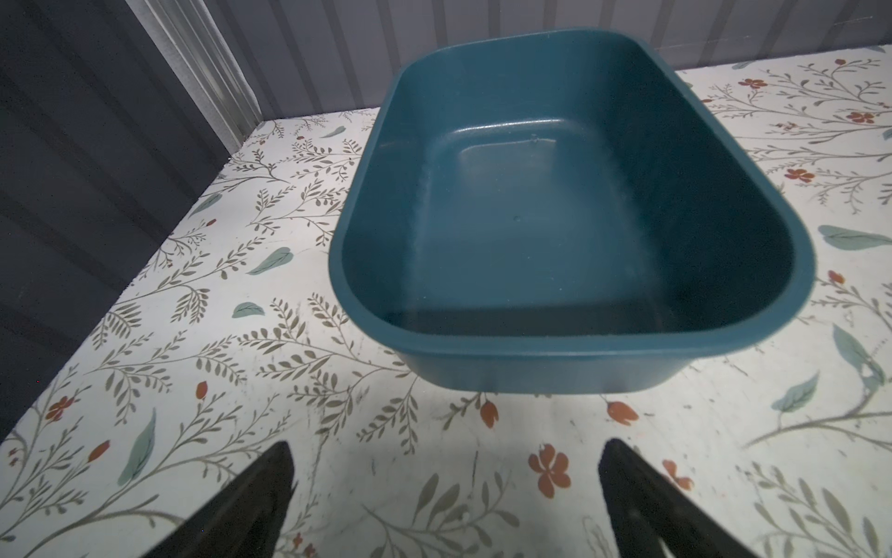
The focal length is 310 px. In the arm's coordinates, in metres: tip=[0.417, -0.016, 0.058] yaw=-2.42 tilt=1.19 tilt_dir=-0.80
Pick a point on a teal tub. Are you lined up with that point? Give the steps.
Teal tub: pixel (753, 188)
Where the gripper would land if lowered straight down: (459, 489)
Gap right in the picture ≈ 0.118 m
Gap up in the picture ≈ 0.073 m
Picture right, in the arm's axes = (cos(yaw), sin(yaw)) = (cos(-2.42), sin(-2.42)) = (-0.751, -0.661)
Picture up, in the arm's axes = (-sin(yaw), cos(yaw)) = (0.661, -0.751)
Move = gap right × picture right + gap up × picture up = 0.118 × (-0.751, -0.661) + 0.073 × (0.661, -0.751) = (-0.040, -0.133) m
Target = tip + move = (0.417, -0.016) + (-0.040, -0.133) = (0.377, -0.149) m
Length of the move = √((-0.040)² + (-0.133)²) = 0.139 m
Lined up (within 0.02 m)? 0.139 ≥ 0.02, so no
